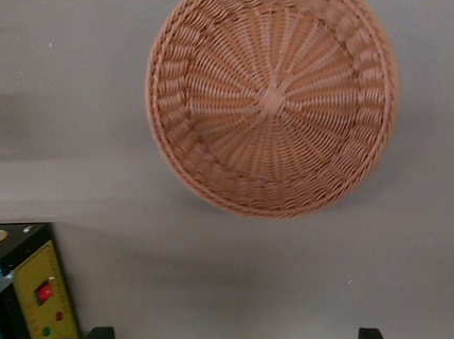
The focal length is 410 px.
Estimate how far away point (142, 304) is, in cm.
65.6
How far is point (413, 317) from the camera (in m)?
0.637
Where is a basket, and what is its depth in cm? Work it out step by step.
Location: (273, 86)
Endpoints: (160, 145), (384, 33)
Size in the image = sqrt((384 - 160)^2 + (145 - 33)^2) = 250 px
Physical size: about 29.0 cm
Distance from the camera = focal length * physical size / size in the image = 410 * 29.0 / 250 = 47.6 cm
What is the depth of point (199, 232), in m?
0.604
